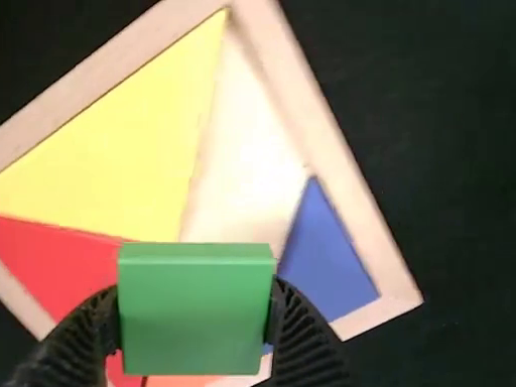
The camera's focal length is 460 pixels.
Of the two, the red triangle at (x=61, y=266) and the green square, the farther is the red triangle.
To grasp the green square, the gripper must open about 1.5 inches.
